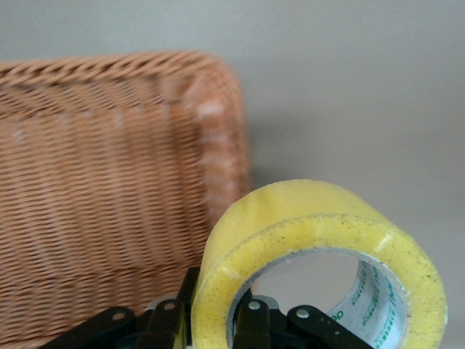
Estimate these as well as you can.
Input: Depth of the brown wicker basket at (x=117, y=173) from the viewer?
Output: approximately 26.6 cm
